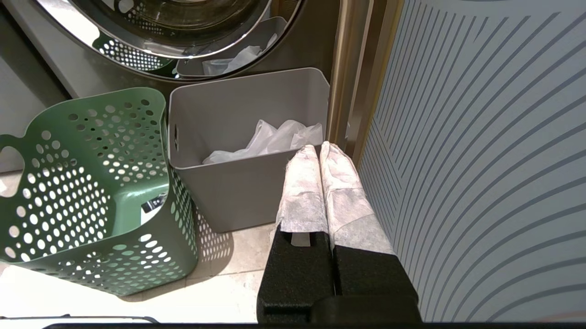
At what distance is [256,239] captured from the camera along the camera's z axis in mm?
768

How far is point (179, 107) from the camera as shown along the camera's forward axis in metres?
0.70

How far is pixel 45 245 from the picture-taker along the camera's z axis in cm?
55.5

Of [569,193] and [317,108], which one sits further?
[317,108]

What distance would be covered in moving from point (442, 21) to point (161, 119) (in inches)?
21.68

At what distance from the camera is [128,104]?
698 millimetres

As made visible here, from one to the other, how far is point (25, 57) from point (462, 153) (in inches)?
35.71

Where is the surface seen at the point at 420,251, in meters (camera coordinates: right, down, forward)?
(0.135, 0.093, 0.314)

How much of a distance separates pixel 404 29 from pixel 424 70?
6.0 centimetres

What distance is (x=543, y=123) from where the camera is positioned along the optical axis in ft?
0.53

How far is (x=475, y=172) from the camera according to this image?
21.9 cm

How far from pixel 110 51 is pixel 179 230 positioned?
42.3cm

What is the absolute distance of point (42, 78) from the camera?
2.356ft

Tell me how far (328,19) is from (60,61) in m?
0.62

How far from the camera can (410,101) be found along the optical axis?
0.30 meters

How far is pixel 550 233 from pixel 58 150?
0.84 m

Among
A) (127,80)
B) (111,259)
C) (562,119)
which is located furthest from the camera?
(127,80)

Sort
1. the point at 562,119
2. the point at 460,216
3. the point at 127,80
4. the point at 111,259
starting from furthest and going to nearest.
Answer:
the point at 127,80 > the point at 111,259 > the point at 460,216 > the point at 562,119

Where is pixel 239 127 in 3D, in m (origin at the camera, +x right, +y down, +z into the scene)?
(-0.151, -0.105, 0.813)

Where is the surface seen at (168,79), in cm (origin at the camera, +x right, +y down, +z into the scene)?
(-30.1, -20.7, 70.4)

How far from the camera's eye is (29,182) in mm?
556

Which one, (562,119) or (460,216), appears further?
(460,216)

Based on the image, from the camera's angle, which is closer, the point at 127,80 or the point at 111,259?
the point at 111,259
